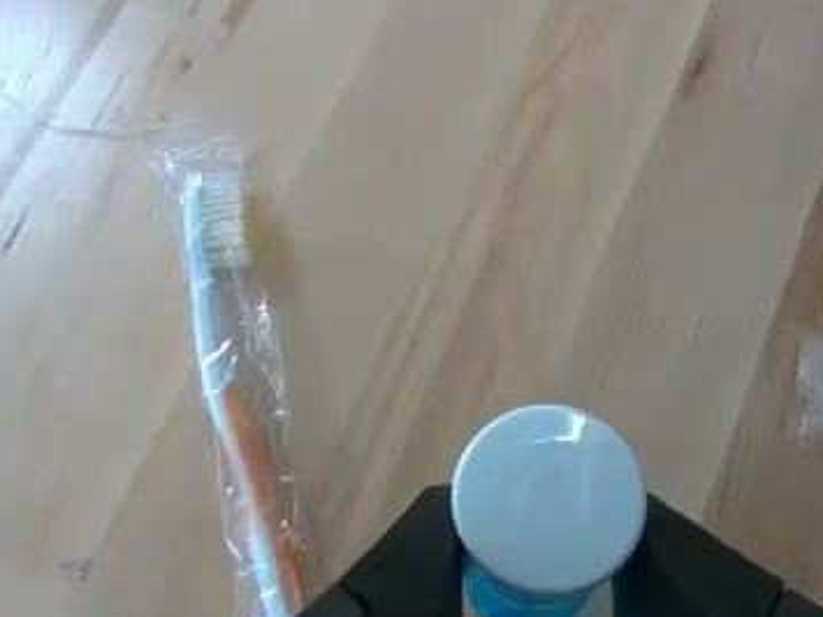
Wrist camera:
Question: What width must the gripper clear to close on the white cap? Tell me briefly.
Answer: About 2.1 cm across.

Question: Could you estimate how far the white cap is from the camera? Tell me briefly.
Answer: The camera is 8.3 cm from the white cap.

